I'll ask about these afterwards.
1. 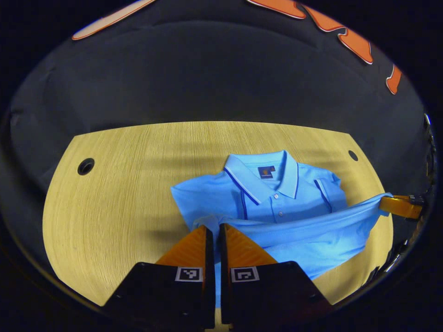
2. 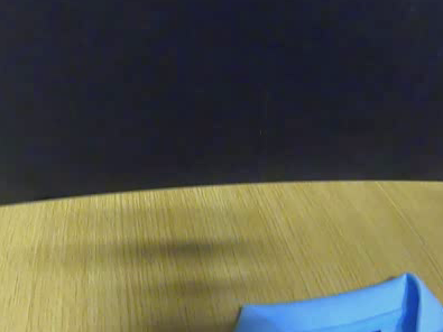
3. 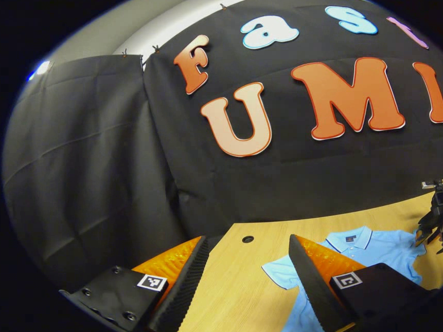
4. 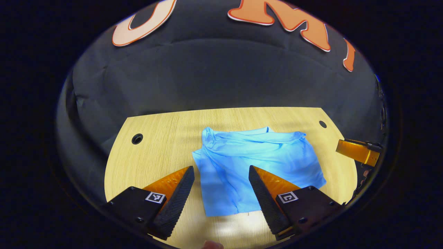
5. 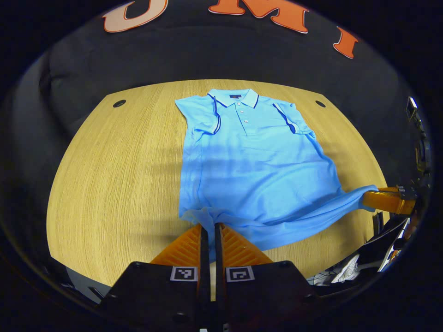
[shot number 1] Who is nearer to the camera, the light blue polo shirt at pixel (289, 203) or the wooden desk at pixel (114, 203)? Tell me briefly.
The wooden desk, it seems.

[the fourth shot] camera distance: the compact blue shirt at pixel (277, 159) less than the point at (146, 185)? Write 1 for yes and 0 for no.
0

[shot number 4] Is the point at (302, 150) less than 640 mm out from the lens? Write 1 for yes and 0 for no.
1

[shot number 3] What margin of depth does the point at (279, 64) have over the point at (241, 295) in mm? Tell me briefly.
It's 134 mm deeper.

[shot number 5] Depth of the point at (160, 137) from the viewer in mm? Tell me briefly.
Around 316 mm.

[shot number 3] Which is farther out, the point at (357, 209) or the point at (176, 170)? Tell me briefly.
Looks like the point at (176, 170).

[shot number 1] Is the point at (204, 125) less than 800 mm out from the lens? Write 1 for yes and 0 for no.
1

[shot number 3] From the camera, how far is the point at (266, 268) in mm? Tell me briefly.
411 mm, roughly.

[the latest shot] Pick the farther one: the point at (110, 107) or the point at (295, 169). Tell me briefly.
The farther one is the point at (110, 107).

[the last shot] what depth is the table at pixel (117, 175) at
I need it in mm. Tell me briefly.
It's roughly 247 mm from the lens.

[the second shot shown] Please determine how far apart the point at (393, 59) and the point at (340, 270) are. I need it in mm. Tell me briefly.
roughly 197 mm

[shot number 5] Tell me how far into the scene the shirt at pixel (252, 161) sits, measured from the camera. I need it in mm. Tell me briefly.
I'd say 290 mm.

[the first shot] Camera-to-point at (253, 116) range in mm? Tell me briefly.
Somewhere near 400 mm.

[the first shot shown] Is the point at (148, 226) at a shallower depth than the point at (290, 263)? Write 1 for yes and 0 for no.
0

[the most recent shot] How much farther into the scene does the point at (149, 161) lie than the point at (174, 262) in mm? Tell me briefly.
I'd say 200 mm.

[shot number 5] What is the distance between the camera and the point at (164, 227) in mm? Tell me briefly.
It's about 206 mm away.

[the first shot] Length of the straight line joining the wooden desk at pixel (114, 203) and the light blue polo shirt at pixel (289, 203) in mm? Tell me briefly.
Around 335 mm.

